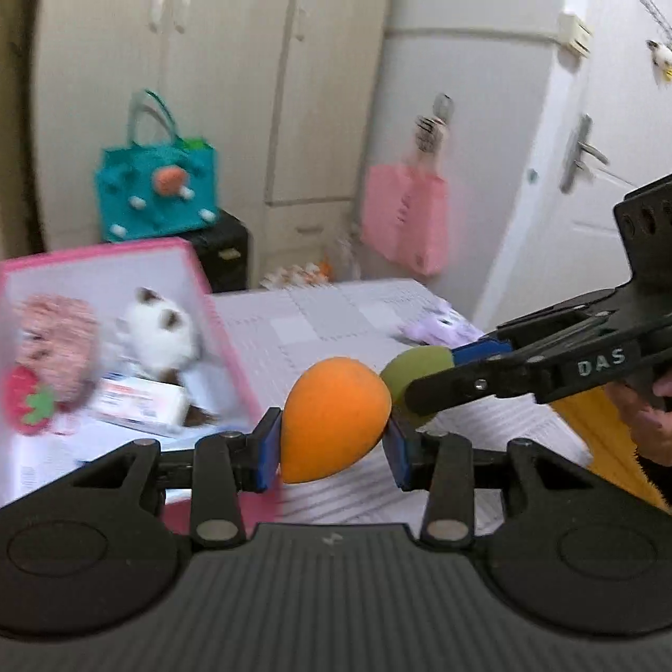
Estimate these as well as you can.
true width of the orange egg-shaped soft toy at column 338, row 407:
0.036 m.
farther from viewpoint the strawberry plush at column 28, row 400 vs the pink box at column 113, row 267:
The pink box.
